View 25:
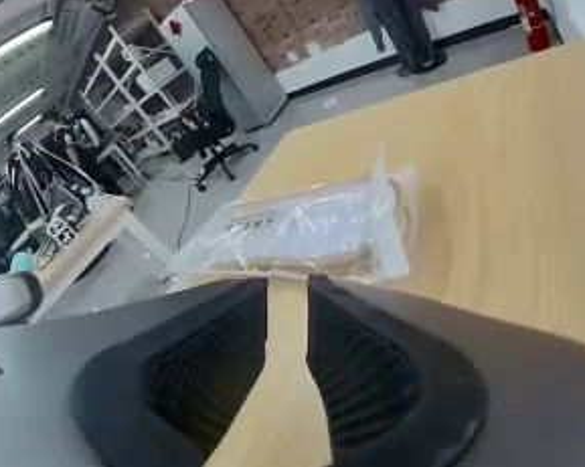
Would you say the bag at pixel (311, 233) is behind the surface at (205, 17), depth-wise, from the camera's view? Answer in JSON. {"estimate": false}
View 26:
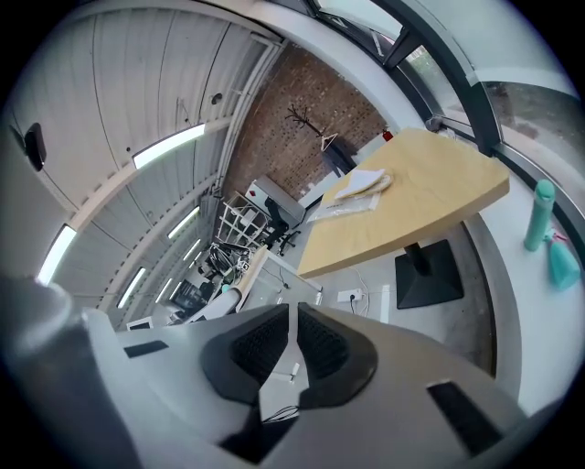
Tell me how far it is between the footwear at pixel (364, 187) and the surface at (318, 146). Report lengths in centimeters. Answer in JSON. {"estimate_cm": 263}
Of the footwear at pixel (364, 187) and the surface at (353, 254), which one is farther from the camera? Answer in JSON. {"estimate": "footwear at pixel (364, 187)"}
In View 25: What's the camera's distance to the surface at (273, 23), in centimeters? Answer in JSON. {"estimate_cm": 253}
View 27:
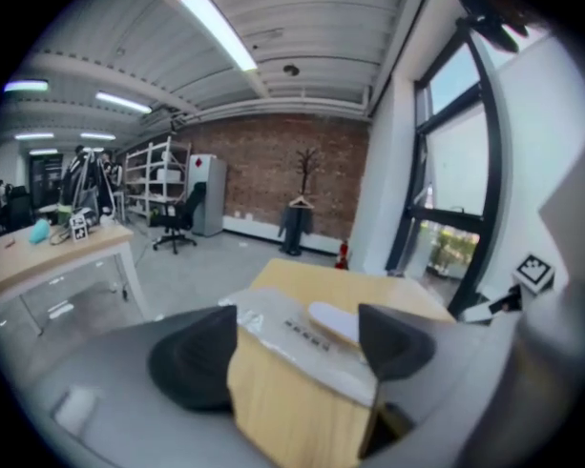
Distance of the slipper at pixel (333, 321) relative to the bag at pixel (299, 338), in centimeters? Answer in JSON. {"estimate_cm": 7}
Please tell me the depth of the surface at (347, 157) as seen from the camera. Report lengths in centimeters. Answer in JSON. {"estimate_cm": 221}
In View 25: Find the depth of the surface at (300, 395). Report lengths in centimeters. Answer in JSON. {"estimate_cm": 25}
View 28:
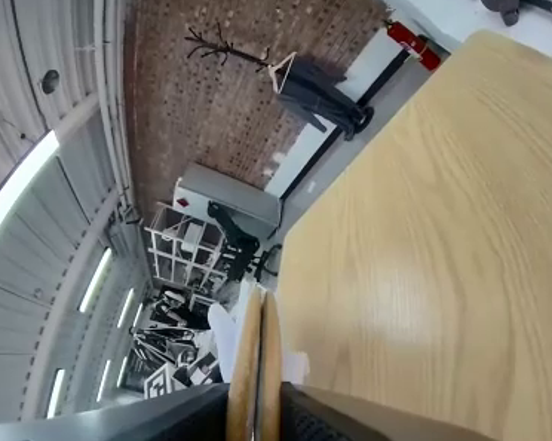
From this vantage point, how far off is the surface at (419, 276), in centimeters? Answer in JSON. {"estimate_cm": 21}
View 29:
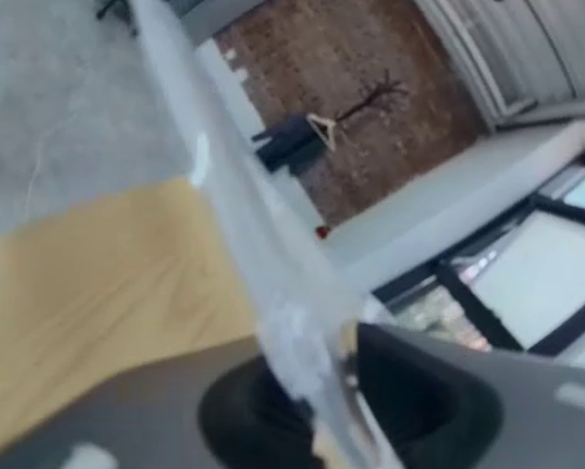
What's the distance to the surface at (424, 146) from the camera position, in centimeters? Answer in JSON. {"estimate_cm": 209}
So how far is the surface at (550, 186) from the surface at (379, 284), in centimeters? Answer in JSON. {"estimate_cm": 144}
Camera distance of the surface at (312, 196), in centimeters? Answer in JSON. {"estimate_cm": 251}
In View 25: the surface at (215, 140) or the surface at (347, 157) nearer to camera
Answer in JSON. {"estimate": "surface at (347, 157)"}
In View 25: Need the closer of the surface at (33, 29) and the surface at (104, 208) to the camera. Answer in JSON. {"estimate": "surface at (104, 208)"}
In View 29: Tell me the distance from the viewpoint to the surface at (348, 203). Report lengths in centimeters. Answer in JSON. {"estimate_cm": 245}
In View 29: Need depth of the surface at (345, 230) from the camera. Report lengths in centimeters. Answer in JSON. {"estimate_cm": 225}
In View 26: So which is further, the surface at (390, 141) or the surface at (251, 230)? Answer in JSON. {"estimate": "surface at (251, 230)"}
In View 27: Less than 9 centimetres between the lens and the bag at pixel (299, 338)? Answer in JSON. {"estimate": false}
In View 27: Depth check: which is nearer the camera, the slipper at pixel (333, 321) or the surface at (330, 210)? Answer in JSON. {"estimate": "slipper at pixel (333, 321)"}
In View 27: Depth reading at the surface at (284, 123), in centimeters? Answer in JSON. {"estimate_cm": 233}
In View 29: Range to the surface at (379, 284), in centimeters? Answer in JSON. {"estimate_cm": 147}
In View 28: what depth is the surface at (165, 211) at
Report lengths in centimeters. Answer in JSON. {"estimate_cm": 404}
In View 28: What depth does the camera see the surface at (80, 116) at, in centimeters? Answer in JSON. {"estimate_cm": 198}
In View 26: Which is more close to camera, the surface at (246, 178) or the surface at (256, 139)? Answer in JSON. {"estimate": "surface at (256, 139)"}
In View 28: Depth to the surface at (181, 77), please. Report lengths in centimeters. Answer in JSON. {"estimate_cm": 228}
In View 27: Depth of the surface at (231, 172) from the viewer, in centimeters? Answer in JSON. {"estimate_cm": 277}
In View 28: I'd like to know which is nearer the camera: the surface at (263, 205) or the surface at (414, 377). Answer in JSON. {"estimate": "surface at (414, 377)"}
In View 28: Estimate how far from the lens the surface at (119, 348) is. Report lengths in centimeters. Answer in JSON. {"estimate_cm": 392}
